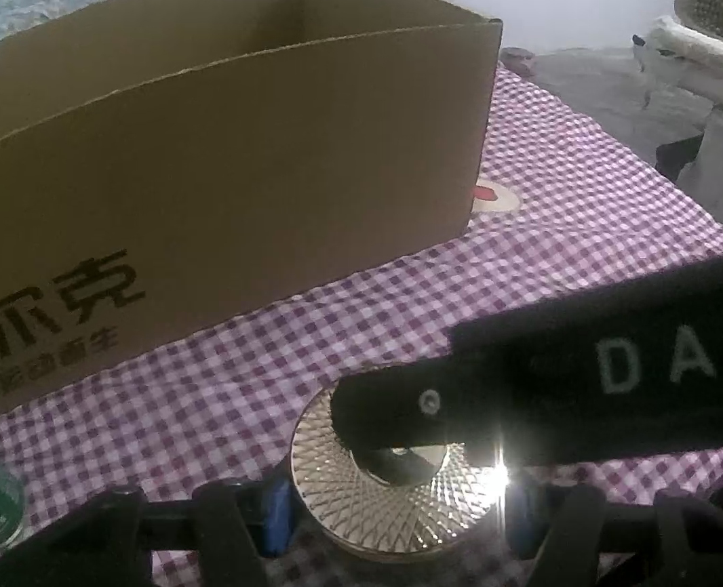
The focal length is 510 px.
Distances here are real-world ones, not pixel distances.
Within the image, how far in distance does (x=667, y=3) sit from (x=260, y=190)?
273.0cm

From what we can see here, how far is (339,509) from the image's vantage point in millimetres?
110

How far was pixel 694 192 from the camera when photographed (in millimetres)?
576

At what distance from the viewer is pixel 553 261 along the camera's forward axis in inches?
9.89

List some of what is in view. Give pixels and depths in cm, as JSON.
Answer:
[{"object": "round gold lidded jar", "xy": [393, 489], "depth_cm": 11.4}, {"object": "cardboard box", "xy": [203, 163], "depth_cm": 17.4}]

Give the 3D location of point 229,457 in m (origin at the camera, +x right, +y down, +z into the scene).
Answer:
(-0.049, 0.059, 0.177)

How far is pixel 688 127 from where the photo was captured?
1.870 feet

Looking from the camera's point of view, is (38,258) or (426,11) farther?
(426,11)

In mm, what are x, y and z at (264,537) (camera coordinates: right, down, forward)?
(-21, 51, 98)

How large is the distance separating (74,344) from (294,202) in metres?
0.111

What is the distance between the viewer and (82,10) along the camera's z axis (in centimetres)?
27.0

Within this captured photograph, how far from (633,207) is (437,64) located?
0.176 m

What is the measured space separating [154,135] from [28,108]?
23.0 cm

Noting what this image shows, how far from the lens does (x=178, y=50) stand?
0.322 m

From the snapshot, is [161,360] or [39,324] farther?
[161,360]

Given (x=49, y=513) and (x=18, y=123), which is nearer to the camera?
(x=49, y=513)

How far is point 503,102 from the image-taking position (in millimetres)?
398

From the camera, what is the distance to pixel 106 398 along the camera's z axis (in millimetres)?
196
